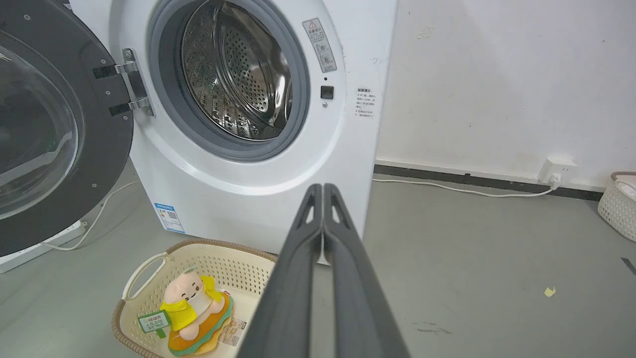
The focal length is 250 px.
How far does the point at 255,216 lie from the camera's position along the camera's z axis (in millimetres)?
611

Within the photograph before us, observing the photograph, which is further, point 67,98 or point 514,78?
point 514,78

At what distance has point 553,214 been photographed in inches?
33.22

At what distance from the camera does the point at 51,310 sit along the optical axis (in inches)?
22.53

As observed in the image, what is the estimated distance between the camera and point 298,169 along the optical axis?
520mm

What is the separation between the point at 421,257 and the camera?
0.71 metres

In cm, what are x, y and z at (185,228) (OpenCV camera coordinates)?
(-39.3, 15.7, 72.2)

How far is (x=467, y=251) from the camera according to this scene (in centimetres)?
72.3

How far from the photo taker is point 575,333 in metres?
0.52

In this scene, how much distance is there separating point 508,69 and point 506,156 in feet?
1.05

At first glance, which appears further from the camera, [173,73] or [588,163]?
[588,163]

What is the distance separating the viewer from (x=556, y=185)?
2.825ft

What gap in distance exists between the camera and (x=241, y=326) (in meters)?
0.54

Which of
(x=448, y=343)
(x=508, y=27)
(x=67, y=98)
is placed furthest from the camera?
(x=508, y=27)

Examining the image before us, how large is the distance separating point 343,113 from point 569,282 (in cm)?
77.4

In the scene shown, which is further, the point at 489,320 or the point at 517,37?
the point at 517,37

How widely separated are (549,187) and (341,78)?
3.290ft

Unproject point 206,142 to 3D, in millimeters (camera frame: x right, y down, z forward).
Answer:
(-251, -77, 552)

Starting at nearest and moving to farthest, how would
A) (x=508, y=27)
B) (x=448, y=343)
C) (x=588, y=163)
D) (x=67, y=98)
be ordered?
(x=67, y=98)
(x=448, y=343)
(x=508, y=27)
(x=588, y=163)

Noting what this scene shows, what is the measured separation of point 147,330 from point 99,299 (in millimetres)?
300

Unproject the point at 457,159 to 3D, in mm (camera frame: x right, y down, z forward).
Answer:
(552, -65, 949)

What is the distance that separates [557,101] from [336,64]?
845mm

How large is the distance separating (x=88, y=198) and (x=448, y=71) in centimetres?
103.3
